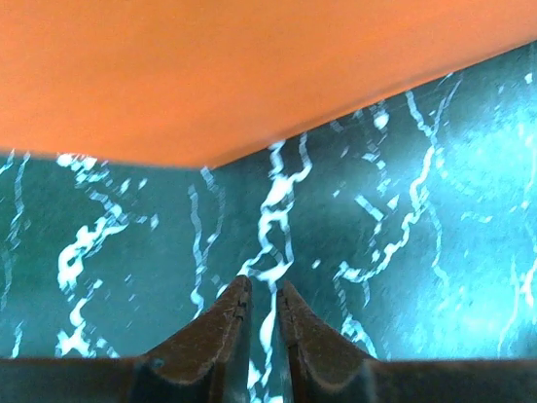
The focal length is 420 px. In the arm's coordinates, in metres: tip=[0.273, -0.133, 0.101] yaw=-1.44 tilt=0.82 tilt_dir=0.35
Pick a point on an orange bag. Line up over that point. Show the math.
Orange bag: at (177, 82)
Going straight down, the gripper lands at: (299, 258)
Offset right in the image: about -0.007 m
Offset up in the image: about 0.057 m
Image right, in the arm's axes = (cos(yaw), sin(yaw)) = (cos(-1.44), sin(-1.44)) = (0.130, -0.991)
Image up, in the arm's axes = (-sin(yaw), cos(yaw)) = (0.991, 0.130)
Move = offset right * image right + offset up * image up = -0.007 * (0.130, -0.991) + 0.057 * (0.991, 0.130) = (0.056, 0.014) m
New position = tip + move = (0.273, -0.133) + (0.056, 0.014) = (0.329, -0.119) m
Distance to move = sqrt(0.056^2 + 0.014^2) = 0.058 m
Lined up to begin with (within 0.02 m)? 0.058 >= 0.02, so no
